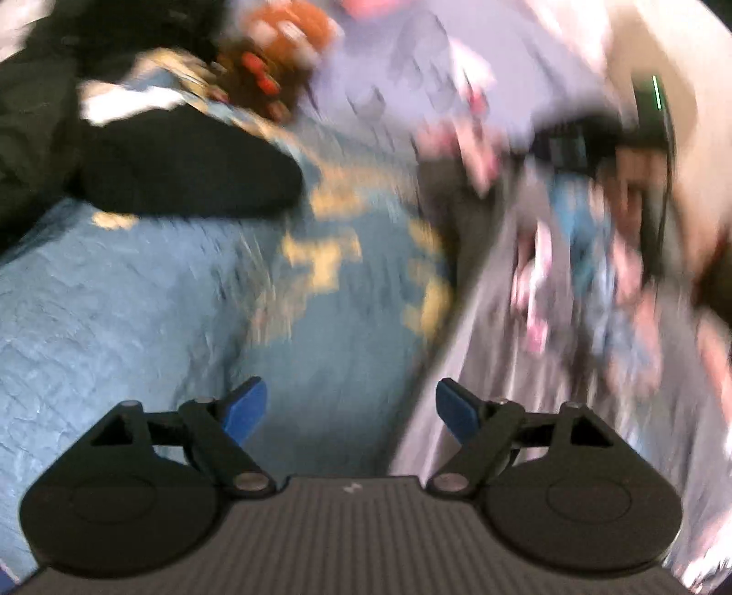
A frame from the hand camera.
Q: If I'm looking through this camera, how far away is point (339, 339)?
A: Roughly 28.3 cm.
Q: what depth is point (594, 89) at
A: 49.7 cm from the camera.
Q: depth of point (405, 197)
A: It's roughly 48.8 cm from the lens.
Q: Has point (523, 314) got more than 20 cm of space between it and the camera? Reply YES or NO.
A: YES
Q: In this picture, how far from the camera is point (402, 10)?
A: It's roughly 47.7 cm from the lens.
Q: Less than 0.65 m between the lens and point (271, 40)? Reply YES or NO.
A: YES
